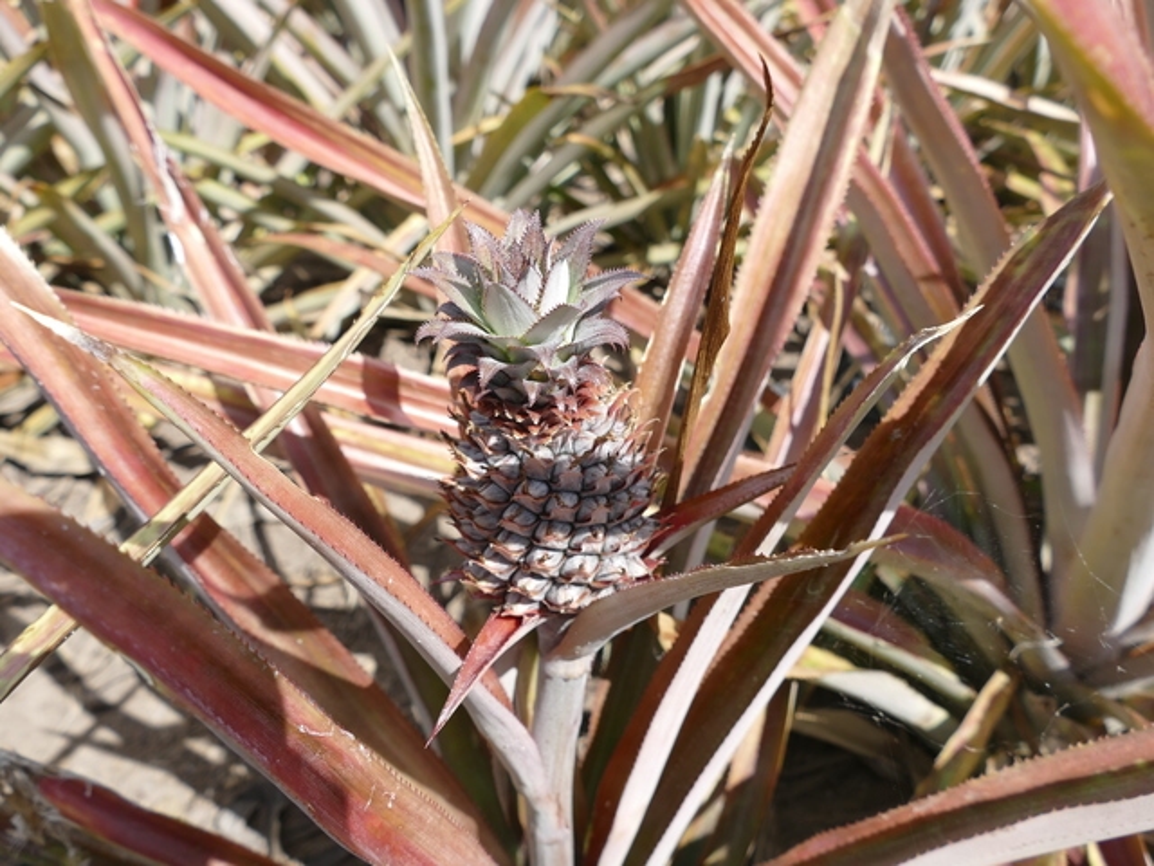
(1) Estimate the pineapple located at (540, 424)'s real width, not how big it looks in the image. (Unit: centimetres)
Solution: I'd say 8.6 centimetres.
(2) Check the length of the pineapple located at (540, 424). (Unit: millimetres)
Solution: Roughly 189 millimetres.
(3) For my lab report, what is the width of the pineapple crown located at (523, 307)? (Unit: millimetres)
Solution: I'd estimate 104 millimetres.
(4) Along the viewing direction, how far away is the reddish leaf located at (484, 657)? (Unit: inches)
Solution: It's roughly 22.5 inches from the lens.
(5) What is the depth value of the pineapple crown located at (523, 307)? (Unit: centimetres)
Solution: Approximately 56.1 centimetres.
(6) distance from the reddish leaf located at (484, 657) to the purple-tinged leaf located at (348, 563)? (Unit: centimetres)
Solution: approx 7.7 centimetres
